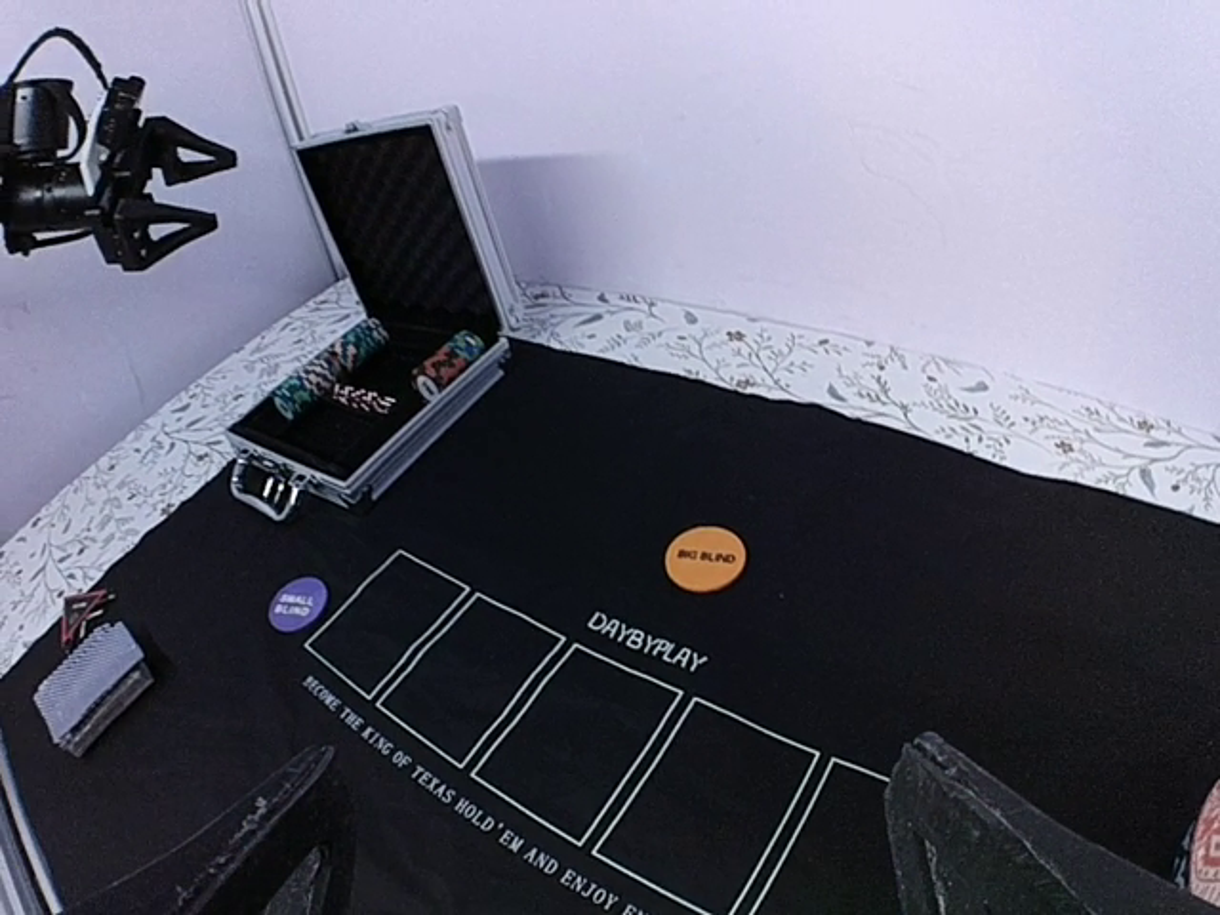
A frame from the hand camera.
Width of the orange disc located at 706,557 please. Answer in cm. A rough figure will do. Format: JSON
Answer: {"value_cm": 5}
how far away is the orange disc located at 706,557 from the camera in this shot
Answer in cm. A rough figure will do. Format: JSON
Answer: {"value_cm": 38}
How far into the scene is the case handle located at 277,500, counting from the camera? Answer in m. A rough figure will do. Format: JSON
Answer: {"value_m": 0.49}
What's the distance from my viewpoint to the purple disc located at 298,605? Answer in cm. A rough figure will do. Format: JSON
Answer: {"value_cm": 40}
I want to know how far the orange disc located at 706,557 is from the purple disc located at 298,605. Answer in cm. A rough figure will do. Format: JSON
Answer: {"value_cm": 27}
